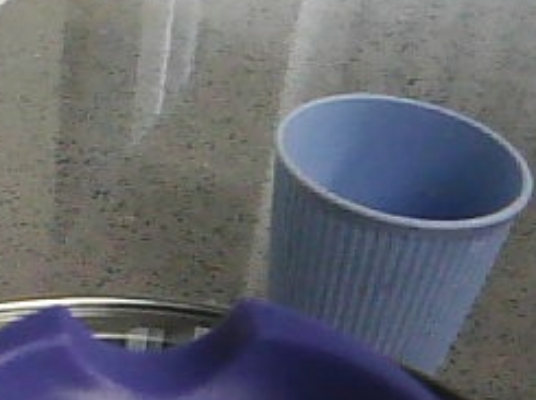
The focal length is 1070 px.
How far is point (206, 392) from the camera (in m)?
0.135
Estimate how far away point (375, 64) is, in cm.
65.4
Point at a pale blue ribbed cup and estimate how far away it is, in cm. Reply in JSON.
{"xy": [401, 195], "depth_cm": 40.1}
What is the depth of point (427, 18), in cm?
72.2
